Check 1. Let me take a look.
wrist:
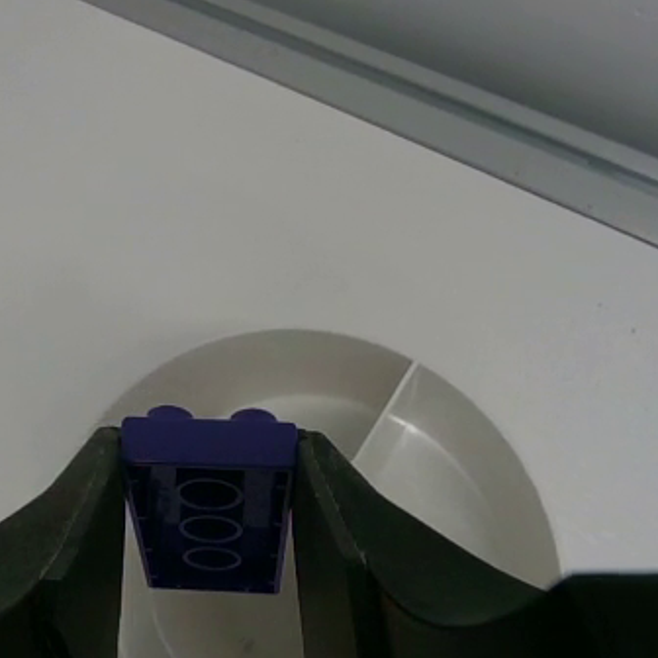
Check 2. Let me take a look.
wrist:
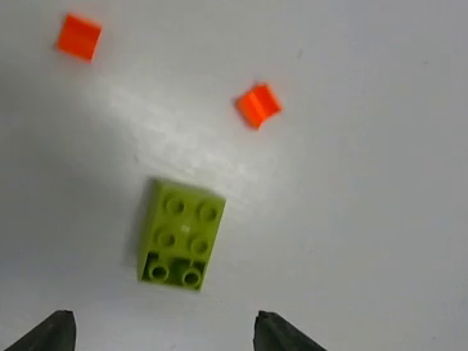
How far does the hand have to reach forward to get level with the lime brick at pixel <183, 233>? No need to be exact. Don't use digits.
Eight centimetres
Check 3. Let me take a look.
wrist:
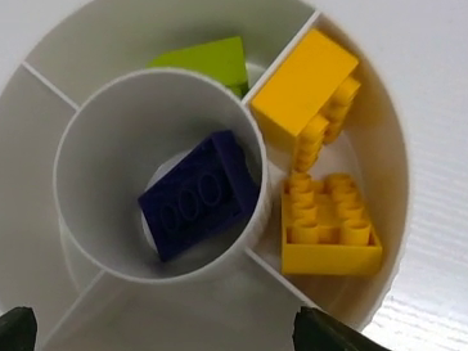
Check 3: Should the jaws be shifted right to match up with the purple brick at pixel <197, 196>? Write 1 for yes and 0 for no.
1
